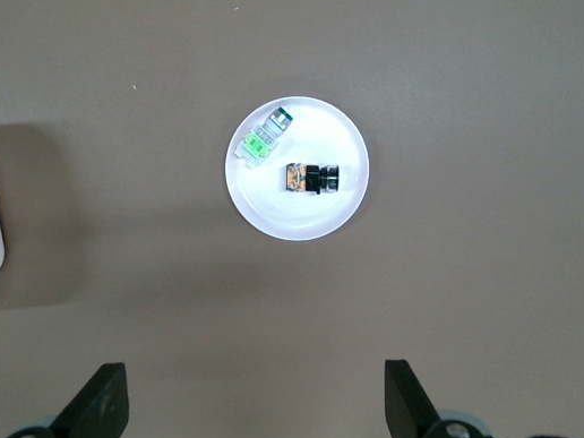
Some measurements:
What's the approach distance from the fingertips to the plate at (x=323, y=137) (cm)? Round it. Write numbers in words. Answer: forty-two centimetres
What side-to-side motion aligns the claw with the plate (cm)? Round it. Write numbers in words. Answer: right: seven centimetres
